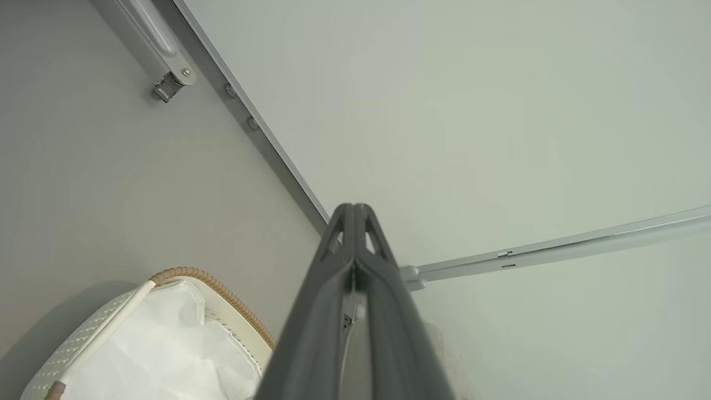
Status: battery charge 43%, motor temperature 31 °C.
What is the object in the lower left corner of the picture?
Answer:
A cream basket with a white lining
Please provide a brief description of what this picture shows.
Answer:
The closed grey jaws of a gripper point towards pale surfaces edged with metal strips, with a light-coloured lined basket at the lower left.
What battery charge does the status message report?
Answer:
The reported battery charge is 43%.
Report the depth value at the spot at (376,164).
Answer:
about 72.6 centimetres
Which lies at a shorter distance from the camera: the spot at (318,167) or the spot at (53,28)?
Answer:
the spot at (53,28)
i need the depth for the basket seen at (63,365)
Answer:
about 25.3 centimetres
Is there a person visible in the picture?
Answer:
No, no person is visible.
